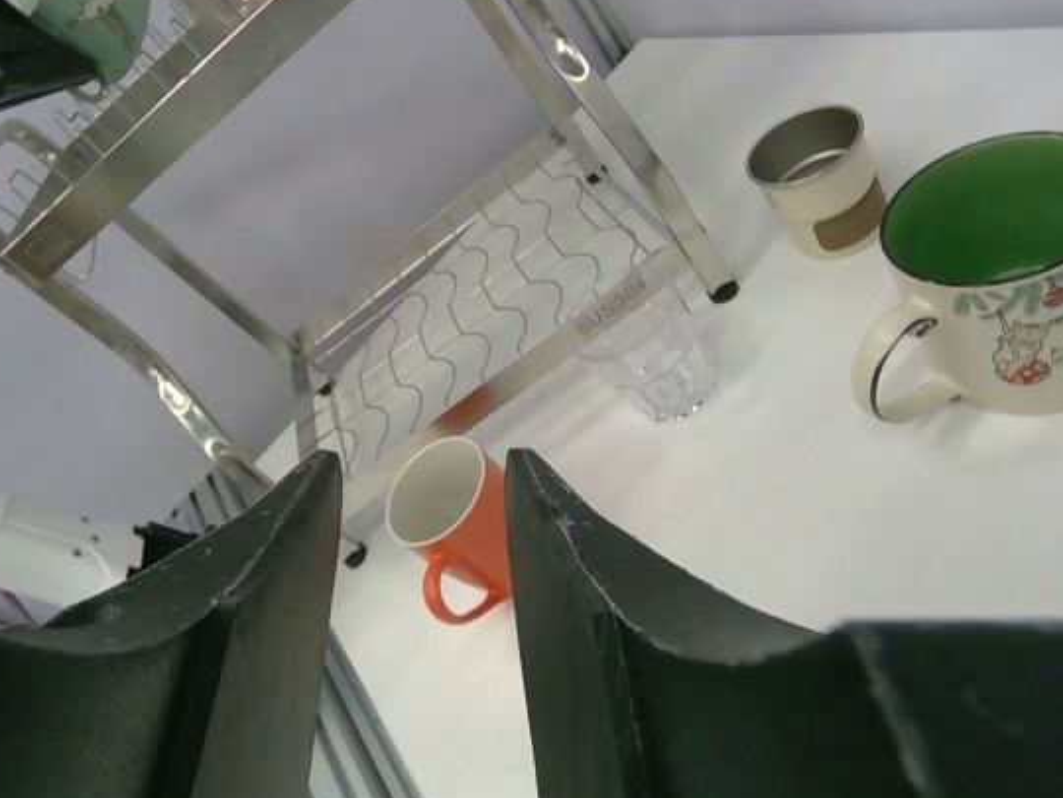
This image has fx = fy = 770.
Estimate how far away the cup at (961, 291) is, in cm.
41.4
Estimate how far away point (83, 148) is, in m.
0.682
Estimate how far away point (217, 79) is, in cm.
45.3
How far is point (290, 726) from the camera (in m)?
0.095
